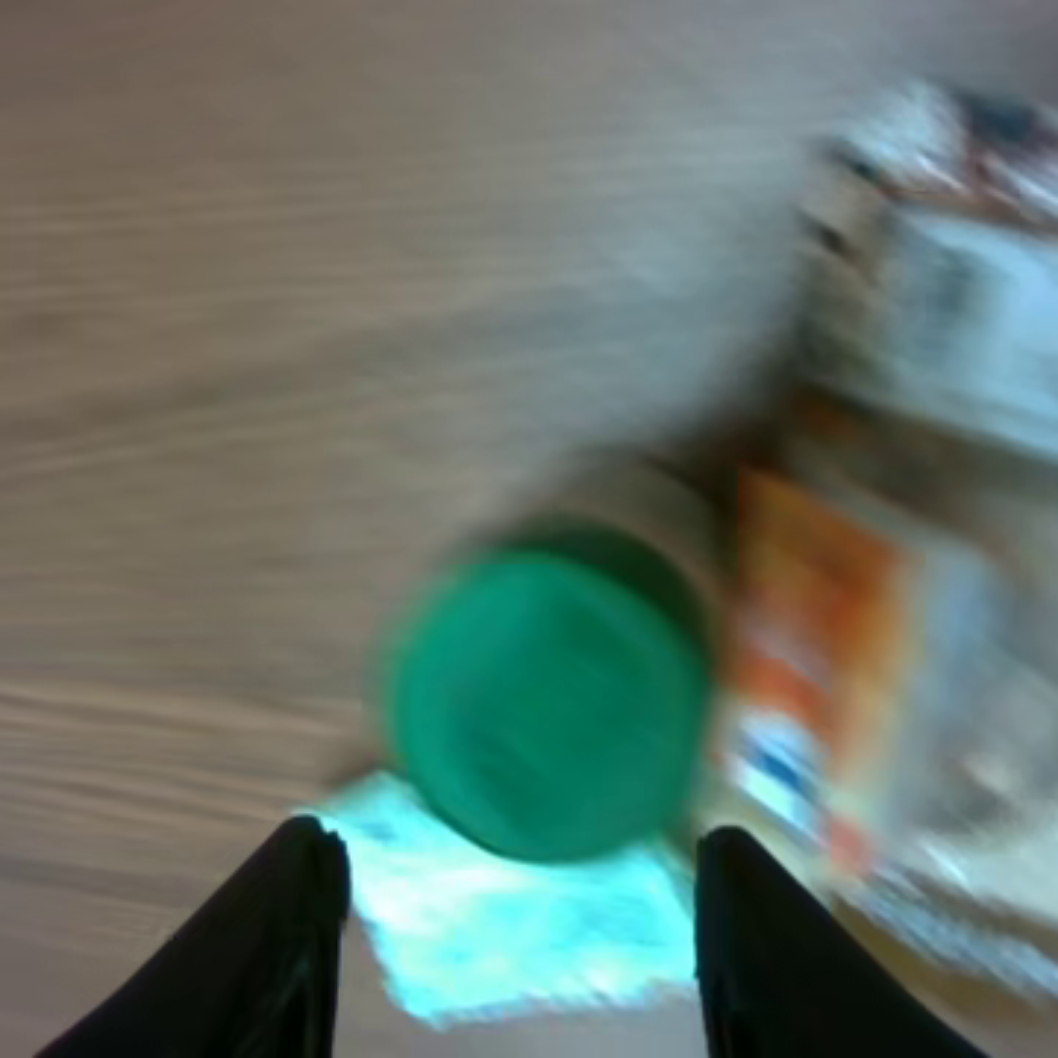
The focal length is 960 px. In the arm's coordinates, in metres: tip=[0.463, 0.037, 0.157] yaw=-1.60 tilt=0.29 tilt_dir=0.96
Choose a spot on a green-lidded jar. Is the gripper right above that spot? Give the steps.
Green-lidded jar: at (553, 650)
Spot straight below the gripper: (655, 595)
Offset right in the image ≈ -0.018 m
Offset up in the image ≈ -0.011 m
Image right, in the arm's axes = (cos(yaw), sin(yaw)) = (cos(-1.60), sin(-1.60)) = (-0.029, -1.000)
Image up, in the arm's axes = (-sin(yaw), cos(yaw)) = (1.000, -0.029)
Move = offset right × image right + offset up × image up = -0.018 × (-0.029, -1.000) + (-0.011) × (1.000, -0.029) = (-0.010, 0.018) m
New position = tip + move = (0.463, 0.037) + (-0.010, 0.018) = (0.453, 0.055) m
Length of the move = √((-0.010)² + 0.018²) = 0.021 m
Lined up (within 0.02 m)? 0.021 ≥ 0.02, so no
